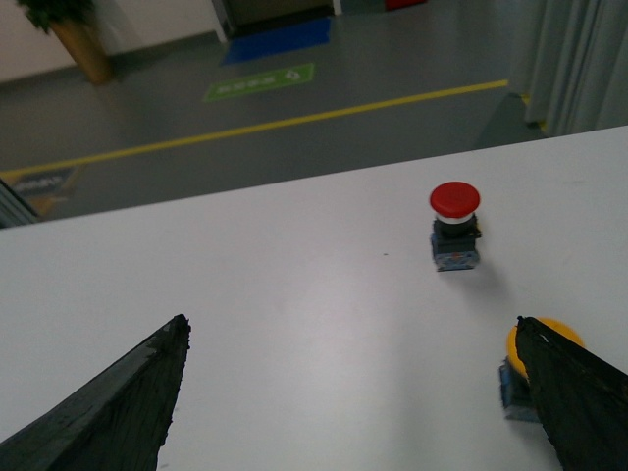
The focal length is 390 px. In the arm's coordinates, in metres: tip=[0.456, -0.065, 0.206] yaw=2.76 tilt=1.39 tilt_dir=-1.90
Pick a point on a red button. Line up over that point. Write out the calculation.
Red button: at (453, 224)
Where the gripper would land: below the image
Gap right in the image ≈ 0.067 m
Gap up in the image ≈ 0.176 m
Image right, in the arm's axes = (cos(yaw), sin(yaw)) = (cos(2.76), sin(2.76)) = (-0.928, 0.372)
Image up, in the arm's axes = (-sin(yaw), cos(yaw)) = (-0.372, -0.928)
Move = gap right × image right + gap up × image up = 0.067 × (-0.928, 0.372) + 0.176 × (-0.372, -0.928) = (-0.128, -0.138) m
Target = tip + move = (0.456, -0.065) + (-0.128, -0.138) = (0.328, -0.203) m
Distance to move = √((-0.128)² + (-0.138)²) = 0.188 m
Lined up already (within 0.02 m)? 0.188 ≥ 0.02, so no
